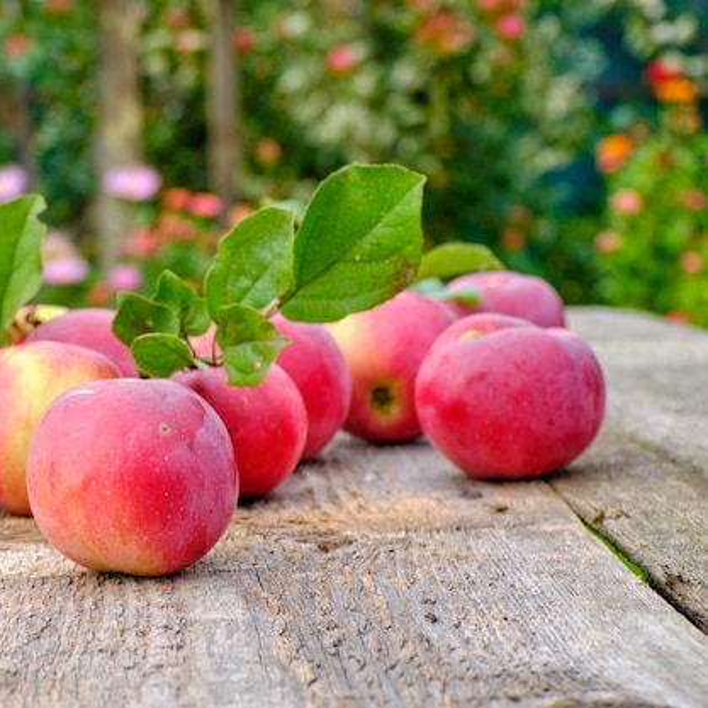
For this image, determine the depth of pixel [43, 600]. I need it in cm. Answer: approx. 62.5 centimetres
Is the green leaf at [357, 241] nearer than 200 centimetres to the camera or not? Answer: yes
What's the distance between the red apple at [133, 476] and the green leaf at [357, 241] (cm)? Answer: approx. 13.1 centimetres
